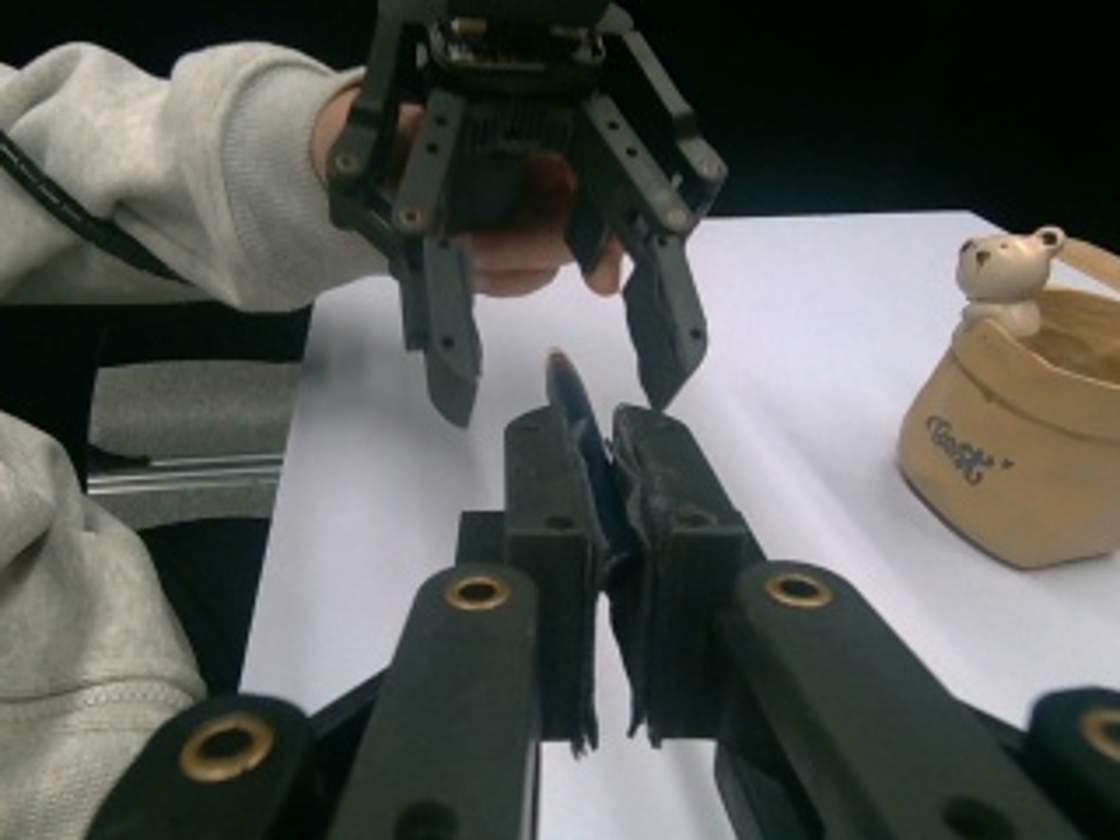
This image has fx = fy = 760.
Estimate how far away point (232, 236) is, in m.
0.299
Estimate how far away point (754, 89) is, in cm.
102.0
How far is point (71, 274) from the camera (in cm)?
35.5
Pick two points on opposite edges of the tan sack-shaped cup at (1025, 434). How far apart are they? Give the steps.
True size ≈ 10.1 cm
Endpoints: (964, 533), (1110, 298)
Size in pixels = √((1110 − 964)² + (533 − 298)²) = 277 px
